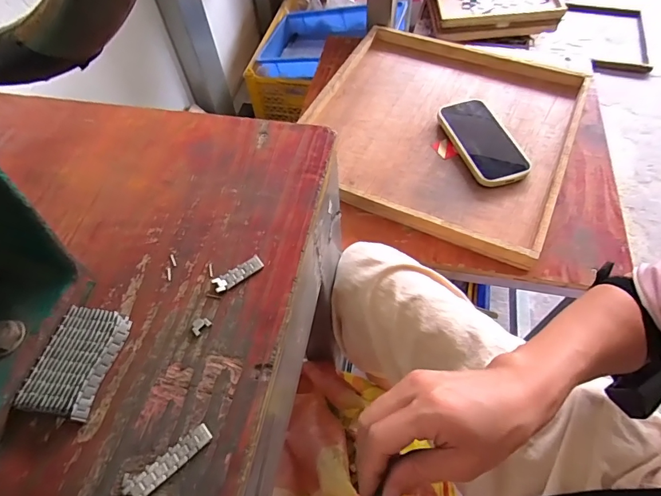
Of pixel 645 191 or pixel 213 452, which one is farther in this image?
pixel 645 191

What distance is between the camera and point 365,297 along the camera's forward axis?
0.477m

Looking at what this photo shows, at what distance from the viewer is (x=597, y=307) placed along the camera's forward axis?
0.332 metres

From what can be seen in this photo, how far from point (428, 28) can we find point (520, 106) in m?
0.992

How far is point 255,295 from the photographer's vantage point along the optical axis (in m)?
0.296

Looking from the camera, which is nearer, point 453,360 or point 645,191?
point 453,360

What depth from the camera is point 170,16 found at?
2.948 ft

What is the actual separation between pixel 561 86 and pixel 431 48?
0.772 ft

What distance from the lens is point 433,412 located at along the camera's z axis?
233mm

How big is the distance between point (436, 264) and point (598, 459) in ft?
0.875

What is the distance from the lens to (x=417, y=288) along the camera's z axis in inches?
18.40

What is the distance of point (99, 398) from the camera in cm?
26.4

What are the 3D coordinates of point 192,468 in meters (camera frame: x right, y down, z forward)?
(-0.080, 0.128, 0.240)

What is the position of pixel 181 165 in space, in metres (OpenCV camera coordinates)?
(-0.133, -0.074, 0.368)

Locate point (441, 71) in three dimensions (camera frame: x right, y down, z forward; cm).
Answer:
(20.0, -31.9, 74.7)

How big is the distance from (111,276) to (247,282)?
0.104 meters

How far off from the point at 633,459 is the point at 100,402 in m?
0.425

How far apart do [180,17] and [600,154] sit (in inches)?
34.67

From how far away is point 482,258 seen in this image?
54.9 centimetres

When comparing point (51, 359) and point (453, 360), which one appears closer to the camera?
point (51, 359)

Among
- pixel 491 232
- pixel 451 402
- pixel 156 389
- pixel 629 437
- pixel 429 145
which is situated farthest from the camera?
pixel 429 145

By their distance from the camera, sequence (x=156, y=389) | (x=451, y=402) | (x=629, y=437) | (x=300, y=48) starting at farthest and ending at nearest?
(x=300, y=48), (x=629, y=437), (x=156, y=389), (x=451, y=402)

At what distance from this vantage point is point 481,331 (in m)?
0.444
